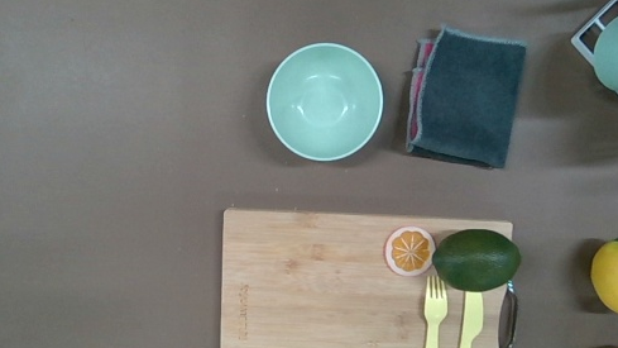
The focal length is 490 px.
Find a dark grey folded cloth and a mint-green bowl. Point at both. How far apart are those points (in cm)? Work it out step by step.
Dark grey folded cloth: at (465, 96), depth ≈ 53.5 cm
Mint-green bowl: at (324, 101), depth ≈ 54.8 cm
Difference in the image plane ≈ 15.4 cm
Depth difference = 54.8 - 53.5 = 1.3 cm
Distance = sqrt(difference in the image plane^2 + depth difference^2) = sqrt(15.4^2 + 1.3^2) = 15.5 cm
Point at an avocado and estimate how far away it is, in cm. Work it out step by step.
Pixel: (477, 258)
Edge pixels: (432, 260), (521, 260)
Size in the image = 521 - 432 = 89 px
True size ≈ 8.8 cm
Distance from the camera = focal length * true size / size in the image = 490 * 8.8 / 89 = 48.4 cm
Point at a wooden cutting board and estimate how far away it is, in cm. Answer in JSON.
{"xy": [363, 310], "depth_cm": 57.1}
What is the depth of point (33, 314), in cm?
60.2
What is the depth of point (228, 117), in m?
0.566
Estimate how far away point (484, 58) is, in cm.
53.6
